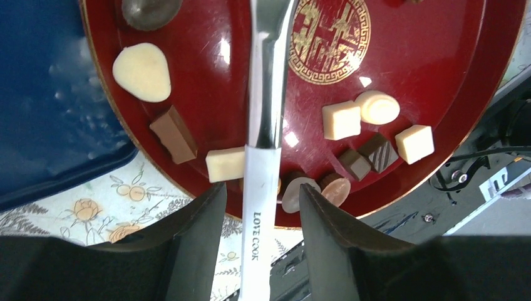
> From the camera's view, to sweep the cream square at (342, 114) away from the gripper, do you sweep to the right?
yes
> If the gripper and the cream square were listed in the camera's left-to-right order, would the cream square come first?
no
